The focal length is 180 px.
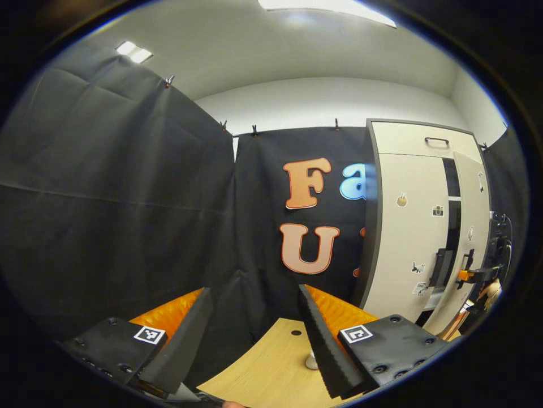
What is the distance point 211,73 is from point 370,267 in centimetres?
288.3

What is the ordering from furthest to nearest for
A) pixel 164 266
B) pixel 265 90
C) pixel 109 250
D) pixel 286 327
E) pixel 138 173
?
pixel 265 90 > pixel 286 327 > pixel 164 266 > pixel 138 173 > pixel 109 250

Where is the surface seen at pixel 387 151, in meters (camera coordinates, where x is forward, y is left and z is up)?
(0.513, -0.407, 0.204)

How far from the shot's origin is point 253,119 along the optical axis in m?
2.07

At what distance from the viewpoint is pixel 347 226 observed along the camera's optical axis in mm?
948

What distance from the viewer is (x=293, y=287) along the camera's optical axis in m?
1.02

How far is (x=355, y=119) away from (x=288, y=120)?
2.572 ft

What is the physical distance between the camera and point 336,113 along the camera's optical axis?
172.8cm

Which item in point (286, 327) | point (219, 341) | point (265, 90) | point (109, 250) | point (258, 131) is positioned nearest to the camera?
point (109, 250)

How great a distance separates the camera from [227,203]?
104.5 cm

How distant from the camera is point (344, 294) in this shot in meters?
0.89

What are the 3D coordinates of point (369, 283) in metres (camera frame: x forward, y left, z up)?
(0.484, -0.334, -0.292)

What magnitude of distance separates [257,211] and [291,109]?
1.60 m

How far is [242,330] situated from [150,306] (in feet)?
2.88

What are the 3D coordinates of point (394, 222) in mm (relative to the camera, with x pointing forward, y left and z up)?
(478, -394, -65)

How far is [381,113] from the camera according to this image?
1.53 metres

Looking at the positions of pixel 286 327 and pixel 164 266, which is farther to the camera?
pixel 286 327

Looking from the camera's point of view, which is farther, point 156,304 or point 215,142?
point 215,142

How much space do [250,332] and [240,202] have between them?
1.12 m

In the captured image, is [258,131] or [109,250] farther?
[258,131]

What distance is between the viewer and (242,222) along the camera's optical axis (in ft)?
3.61

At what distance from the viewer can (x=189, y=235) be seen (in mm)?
696

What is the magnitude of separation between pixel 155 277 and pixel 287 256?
762mm
